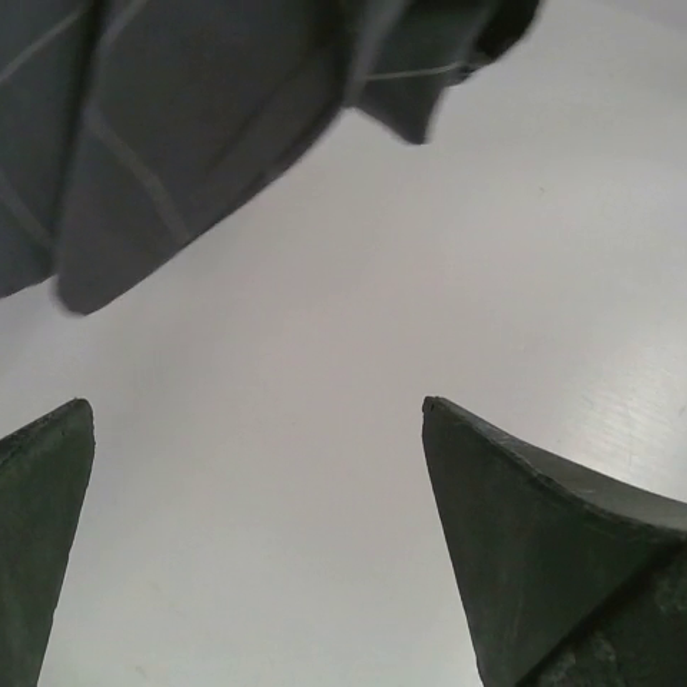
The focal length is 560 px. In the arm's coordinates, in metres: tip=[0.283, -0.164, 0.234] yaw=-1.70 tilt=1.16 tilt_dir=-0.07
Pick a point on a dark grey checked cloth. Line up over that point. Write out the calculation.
Dark grey checked cloth: at (86, 132)
Going straight down, the gripper lands at: (309, 468)
Error right in the picture ~ -0.054 m
Error up in the picture ~ 0.092 m
Picture right, in the arm's axes = (cos(yaw), sin(yaw)) = (cos(-1.70), sin(-1.70)) = (-0.129, -0.992)
Picture up, in the arm's axes = (-sin(yaw), cos(yaw)) = (0.992, -0.129)
Move = error right * picture right + error up * picture up = -0.054 * (-0.129, -0.992) + 0.092 * (0.992, -0.129) = (0.098, 0.042) m
Target = tip + move = (0.283, -0.164) + (0.098, 0.042) = (0.381, -0.122) m
Distance to move = sqrt(0.098**2 + 0.042**2) = 0.107 m
Already lined up (within 0.02 m)? 0.107 >= 0.02, so no
